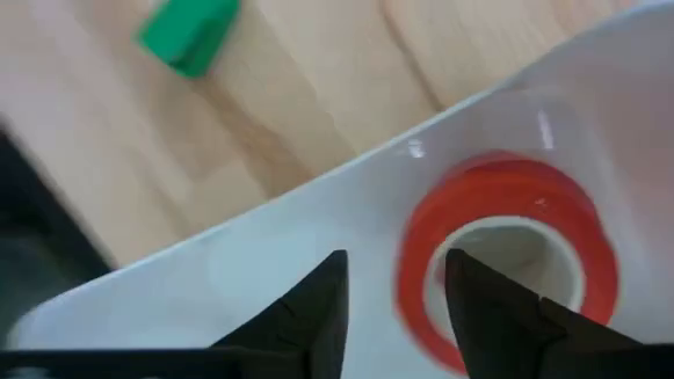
Is the white bin at pixel (290, 220) left or right of the gripper, and by how much (centimeters)?
4.7 cm to the left
